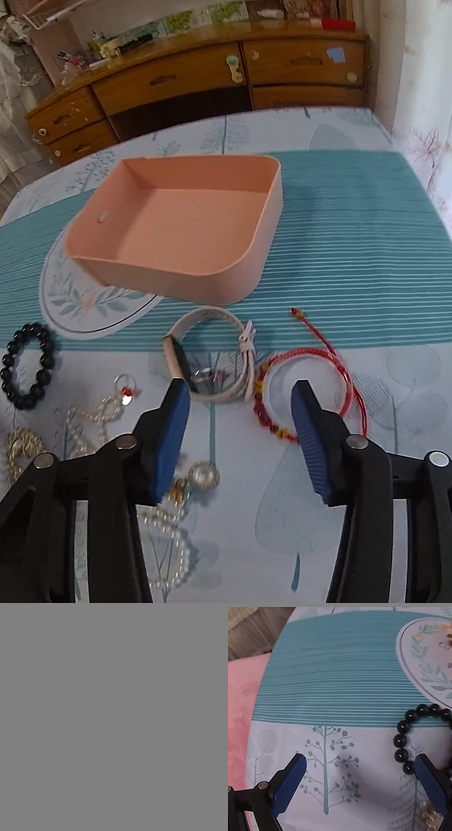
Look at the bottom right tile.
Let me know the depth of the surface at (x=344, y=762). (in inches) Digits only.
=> 7
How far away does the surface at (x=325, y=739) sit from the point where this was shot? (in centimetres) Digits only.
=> 19
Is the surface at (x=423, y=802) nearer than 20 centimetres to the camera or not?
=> yes
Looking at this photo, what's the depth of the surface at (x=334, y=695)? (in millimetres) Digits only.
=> 202
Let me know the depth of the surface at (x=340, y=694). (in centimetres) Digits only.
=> 20
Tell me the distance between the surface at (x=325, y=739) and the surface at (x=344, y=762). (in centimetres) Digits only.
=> 4
